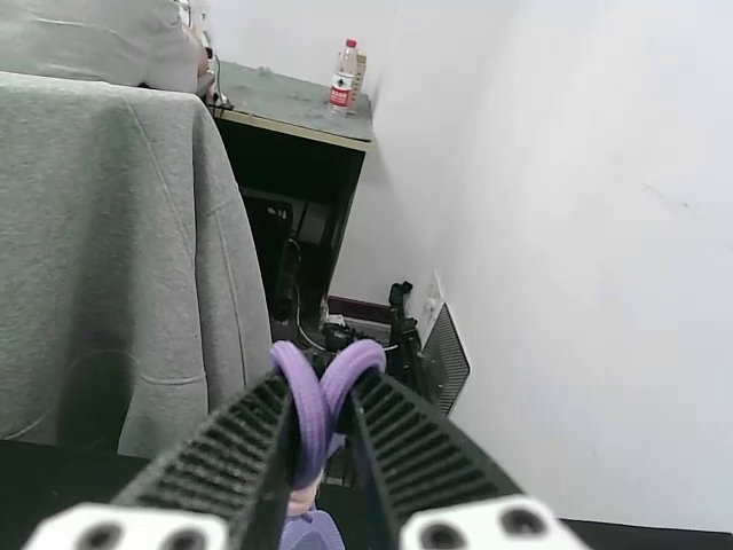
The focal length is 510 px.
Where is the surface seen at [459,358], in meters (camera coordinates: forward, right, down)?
(1.180, 0.193, 0.189)

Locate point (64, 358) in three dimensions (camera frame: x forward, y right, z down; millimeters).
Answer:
(589, -353, 94)

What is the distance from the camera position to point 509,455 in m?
0.91

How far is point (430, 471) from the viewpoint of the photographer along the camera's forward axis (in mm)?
92

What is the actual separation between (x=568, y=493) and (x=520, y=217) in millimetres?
519

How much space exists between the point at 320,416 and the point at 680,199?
643 millimetres

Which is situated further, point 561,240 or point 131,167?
point 561,240

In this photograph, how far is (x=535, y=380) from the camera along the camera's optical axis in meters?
0.86

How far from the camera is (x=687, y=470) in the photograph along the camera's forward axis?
541 mm

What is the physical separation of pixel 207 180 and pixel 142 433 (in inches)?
11.78

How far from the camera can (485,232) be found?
1.19m

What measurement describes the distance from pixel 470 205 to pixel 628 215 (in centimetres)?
61.1

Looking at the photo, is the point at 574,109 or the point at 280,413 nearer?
the point at 280,413

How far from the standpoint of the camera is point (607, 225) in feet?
2.47

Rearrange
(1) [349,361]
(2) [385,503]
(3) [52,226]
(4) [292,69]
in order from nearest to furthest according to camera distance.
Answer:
(2) [385,503] → (1) [349,361] → (3) [52,226] → (4) [292,69]

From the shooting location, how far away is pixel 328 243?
1.74 meters

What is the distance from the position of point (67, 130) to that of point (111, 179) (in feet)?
0.20

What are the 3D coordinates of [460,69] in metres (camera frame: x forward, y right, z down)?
(1.419, 0.235, -0.564)

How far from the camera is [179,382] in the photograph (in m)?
0.60

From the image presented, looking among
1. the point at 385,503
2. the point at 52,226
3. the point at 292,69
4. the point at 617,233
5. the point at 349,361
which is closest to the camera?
the point at 385,503

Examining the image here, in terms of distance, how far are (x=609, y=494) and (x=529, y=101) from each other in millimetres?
771

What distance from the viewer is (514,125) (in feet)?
3.71
